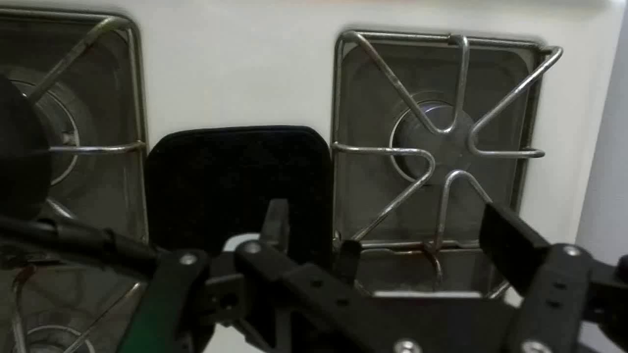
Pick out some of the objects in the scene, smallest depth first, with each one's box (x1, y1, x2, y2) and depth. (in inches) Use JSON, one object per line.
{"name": "metal burner grate", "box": [0, 9, 147, 353], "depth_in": 11.6}
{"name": "metal burner grate", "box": [0, 9, 147, 217], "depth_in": 12.0}
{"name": "white gas stove", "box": [0, 0, 624, 252], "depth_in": 13.2}
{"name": "metal burner grate", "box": [331, 31, 563, 290], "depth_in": 15.5}

